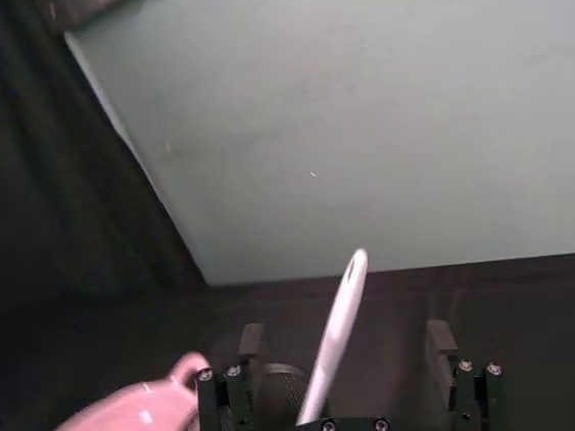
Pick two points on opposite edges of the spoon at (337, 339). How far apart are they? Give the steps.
True size ≈ 1.2 cm
Endpoints: (323, 334), (346, 342)
Apparent size = √((346 - 323)² + (342 - 334)²) = 24 px
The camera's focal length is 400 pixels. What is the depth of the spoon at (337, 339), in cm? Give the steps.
Distance from the camera = focal length × true size / apparent size = 400 × 1.2 / 24 = 20.0 cm
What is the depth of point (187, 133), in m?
0.884
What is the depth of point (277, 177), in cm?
85.4
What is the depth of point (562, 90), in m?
0.612
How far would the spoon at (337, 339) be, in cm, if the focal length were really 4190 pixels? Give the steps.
Distance from the camera = focal length × true size / apparent size = 4190 × 1.2 / 24 = 209.5 cm
